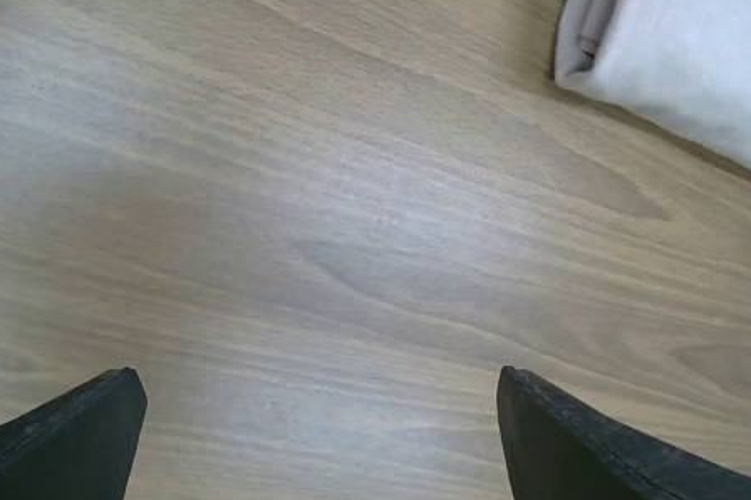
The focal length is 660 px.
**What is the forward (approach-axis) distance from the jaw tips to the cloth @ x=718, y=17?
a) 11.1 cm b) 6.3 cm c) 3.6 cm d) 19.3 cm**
d) 19.3 cm

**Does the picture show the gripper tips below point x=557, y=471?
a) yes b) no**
b) no

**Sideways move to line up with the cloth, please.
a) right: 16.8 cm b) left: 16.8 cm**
a) right: 16.8 cm

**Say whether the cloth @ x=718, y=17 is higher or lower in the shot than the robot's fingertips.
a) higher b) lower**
a) higher

